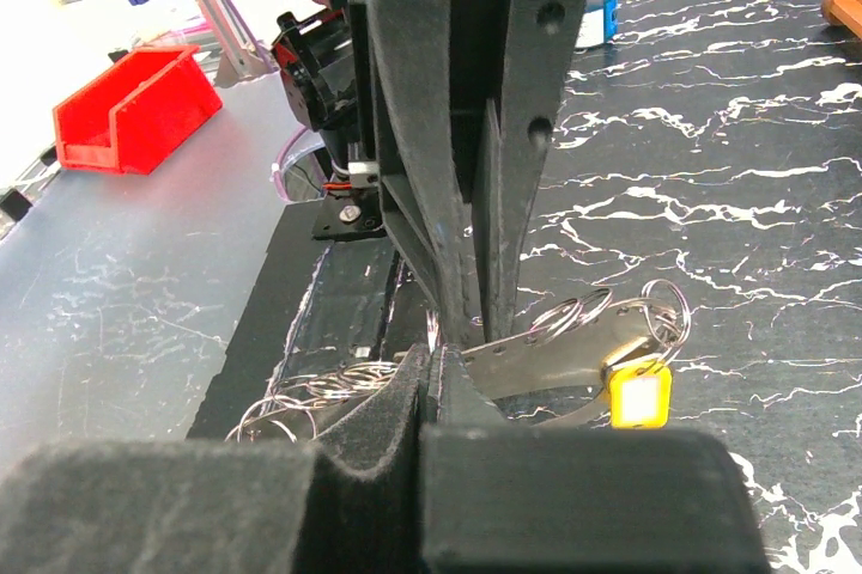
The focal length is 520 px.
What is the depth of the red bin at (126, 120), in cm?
61.1
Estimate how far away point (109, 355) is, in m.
0.422
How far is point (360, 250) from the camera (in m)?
0.434
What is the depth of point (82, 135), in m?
0.624
